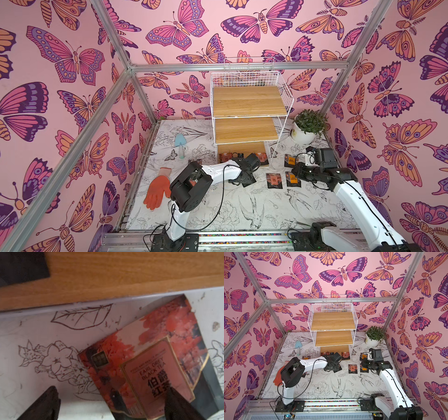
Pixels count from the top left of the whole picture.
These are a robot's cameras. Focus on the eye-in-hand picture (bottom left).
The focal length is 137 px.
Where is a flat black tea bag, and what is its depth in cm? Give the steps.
Location: (156, 345)
Opposite edges: (107, 404), (207, 350)
Size in pixels = √((207 - 107)² + (404 - 350)²) = 114 px
True size ≈ 7.8 cm
Distance from the camera = focal length × true size / size in pixels = 137 × 7.8 / 114 = 9.4 cm
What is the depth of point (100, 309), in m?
0.09
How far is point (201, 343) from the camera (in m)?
0.09
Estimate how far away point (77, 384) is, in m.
0.10
